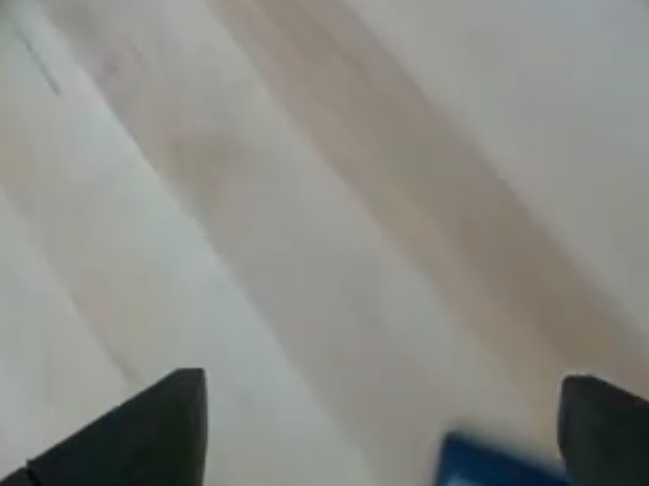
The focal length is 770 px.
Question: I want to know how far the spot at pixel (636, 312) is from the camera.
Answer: The depth is 20.1 centimeters.

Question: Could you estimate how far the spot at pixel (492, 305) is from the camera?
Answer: Looks like 21.0 centimeters.

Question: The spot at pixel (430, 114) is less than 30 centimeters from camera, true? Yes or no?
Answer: yes

